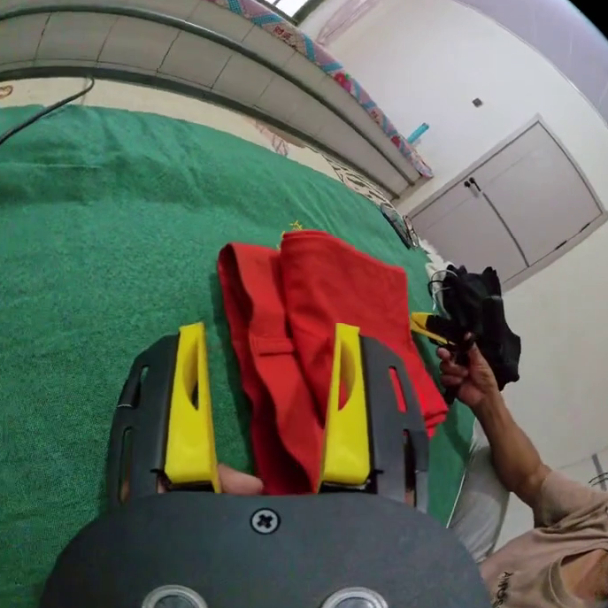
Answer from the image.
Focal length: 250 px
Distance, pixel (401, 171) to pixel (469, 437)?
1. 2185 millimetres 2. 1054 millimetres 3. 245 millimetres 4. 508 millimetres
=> 1
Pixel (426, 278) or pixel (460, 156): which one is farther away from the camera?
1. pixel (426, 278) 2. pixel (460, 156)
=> 2
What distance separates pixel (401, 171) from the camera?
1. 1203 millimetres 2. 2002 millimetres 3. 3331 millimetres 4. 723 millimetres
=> 2
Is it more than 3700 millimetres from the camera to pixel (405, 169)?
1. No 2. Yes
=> 1
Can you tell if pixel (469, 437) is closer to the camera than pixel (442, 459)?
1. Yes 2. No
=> 2
